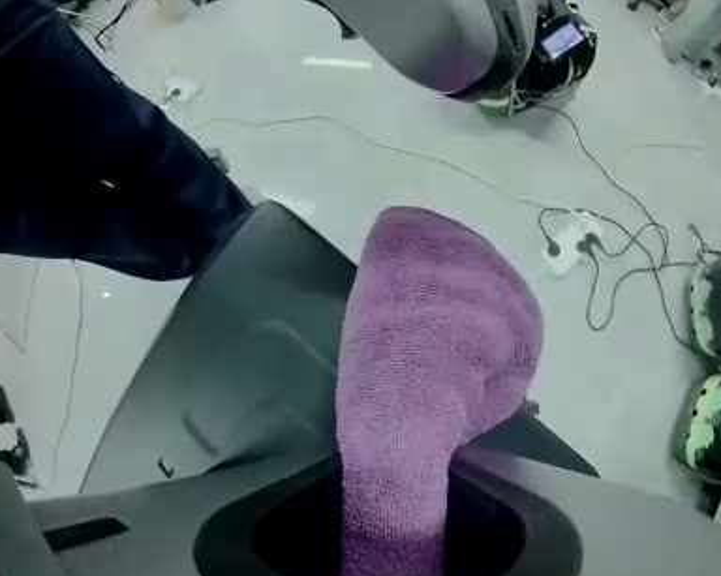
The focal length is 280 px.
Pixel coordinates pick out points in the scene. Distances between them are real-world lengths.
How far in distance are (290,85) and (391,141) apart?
0.45 meters

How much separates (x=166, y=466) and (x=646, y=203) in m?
1.25

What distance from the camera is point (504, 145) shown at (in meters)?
0.75

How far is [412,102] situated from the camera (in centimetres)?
81.4

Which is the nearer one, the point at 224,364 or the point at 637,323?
the point at 224,364

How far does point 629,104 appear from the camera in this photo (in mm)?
714

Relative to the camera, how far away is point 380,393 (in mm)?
86

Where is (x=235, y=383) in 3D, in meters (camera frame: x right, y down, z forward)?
(-0.059, 0.044, 0.125)

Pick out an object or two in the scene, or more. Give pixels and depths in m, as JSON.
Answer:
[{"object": "cloth", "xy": [434, 346], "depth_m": 0.089}]

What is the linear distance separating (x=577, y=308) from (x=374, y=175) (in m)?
0.69

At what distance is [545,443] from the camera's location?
10.6 cm

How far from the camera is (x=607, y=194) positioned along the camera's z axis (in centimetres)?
68.5

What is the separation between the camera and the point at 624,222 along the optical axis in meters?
0.66

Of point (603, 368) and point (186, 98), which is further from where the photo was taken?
point (186, 98)

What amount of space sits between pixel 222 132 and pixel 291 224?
1.03m

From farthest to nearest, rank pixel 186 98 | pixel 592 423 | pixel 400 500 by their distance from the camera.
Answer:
pixel 186 98
pixel 592 423
pixel 400 500

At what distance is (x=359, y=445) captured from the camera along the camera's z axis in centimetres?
8.0

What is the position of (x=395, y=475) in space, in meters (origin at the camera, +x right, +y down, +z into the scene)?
(0.009, 0.053, 0.071)
